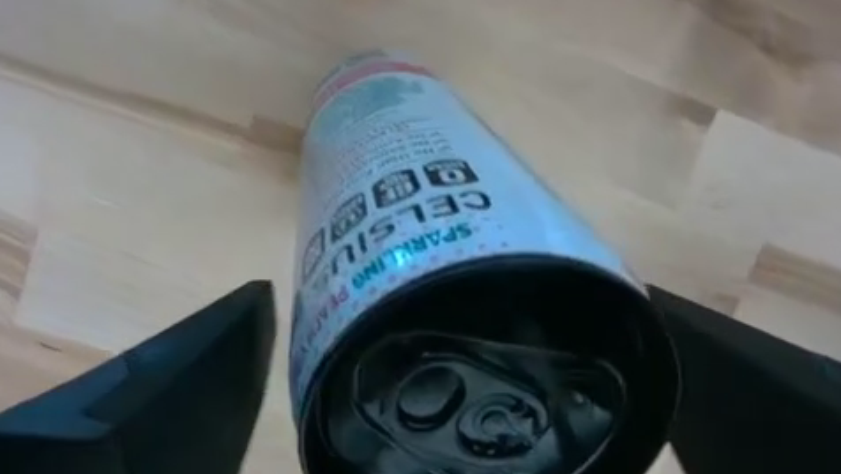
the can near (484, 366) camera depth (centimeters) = 8.8
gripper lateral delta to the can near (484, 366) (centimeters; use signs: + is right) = 0.3
